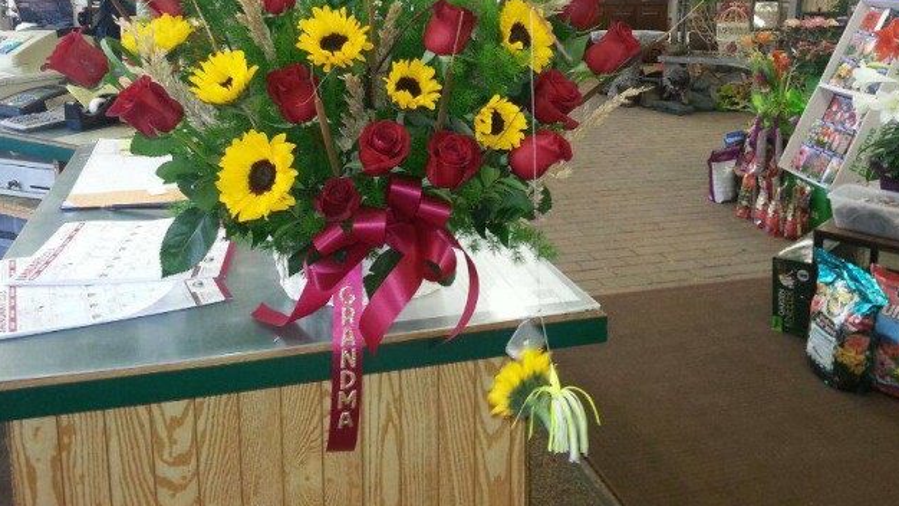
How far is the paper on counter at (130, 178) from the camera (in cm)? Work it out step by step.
Edge pixels: (64, 200), (183, 197)
True size ≈ 28.0 cm
Size in pixels = √((183 - 64)² + (200 - 197)²) = 119 px
Focal length ≈ 870 px
Distance = focal length · true size / size in pixels = 870 · 28.0 / 119 = 204.7 cm
